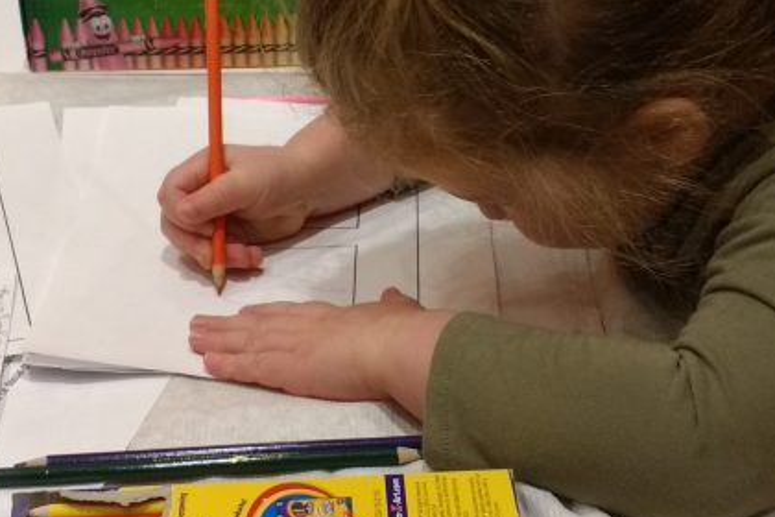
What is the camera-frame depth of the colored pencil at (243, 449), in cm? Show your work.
Opposite edges: (30, 459), (420, 442)
Physical size across the view ≈ 16.4 cm
Size in pixels = sqrt((420 - 30)^2 + (459 - 442)^2) = 390 px
Focal length ≈ 1280 px
Distance = focal length * physical size / size in pixels = 1280 * 16.4 / 390 = 53.8 cm
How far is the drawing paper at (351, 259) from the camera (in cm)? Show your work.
Opposite edges: (36, 302), (654, 329)
Physical size across the view ≈ 34.2 cm
Size in pixels = sqrt((654 - 36)^2 + (329 - 302)^2) = 619 px
Distance = focal length * physical size / size in pixels = 1280 * 34.2 / 619 = 70.7 cm
